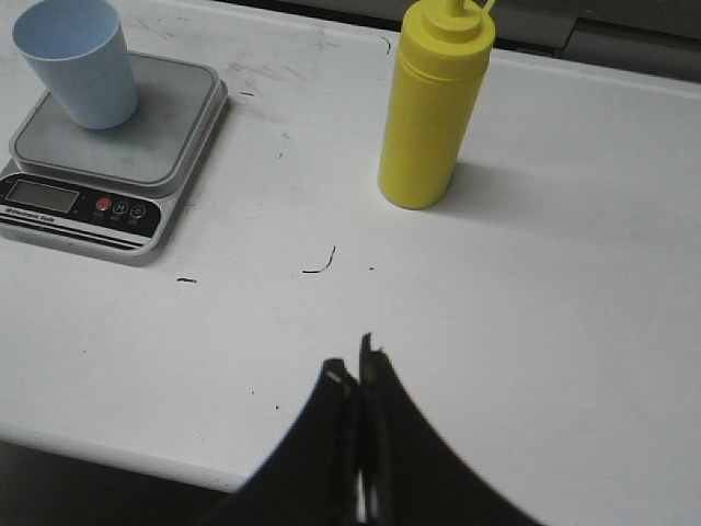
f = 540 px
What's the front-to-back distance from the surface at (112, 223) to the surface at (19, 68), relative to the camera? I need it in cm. 11.3
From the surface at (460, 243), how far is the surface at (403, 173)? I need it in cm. 7.9
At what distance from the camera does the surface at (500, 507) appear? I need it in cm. 6.3
